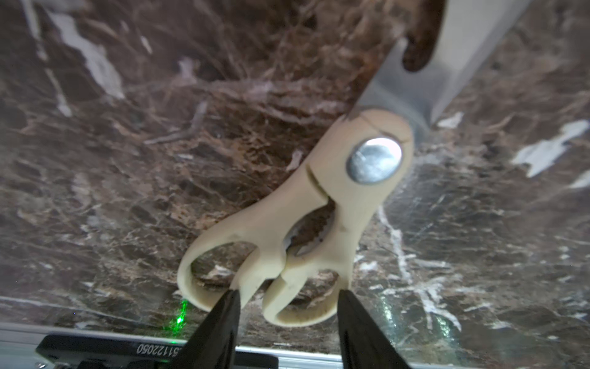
Q1. Find which of the spot at (83,280) and the table at (127,160) lies farther from the camera.
A1. The spot at (83,280).

Q2. Find which of the spot at (164,234) and the spot at (517,330) lies farther from the camera.
A2. The spot at (517,330).

Q3. Find which of the spot at (253,316) and the spot at (369,331) lies farther from the camera.
A3. The spot at (253,316).

Q4. Taking depth into account, what's the distance between the spot at (229,116) and the table at (127,160)? Use cm. A rough figure will do.
A4. 4 centimeters.

Q5. Next, the distance between the spot at (354,347) and the spot at (83,280). Use cm. A rough figure will do.
A5. 15 centimeters.

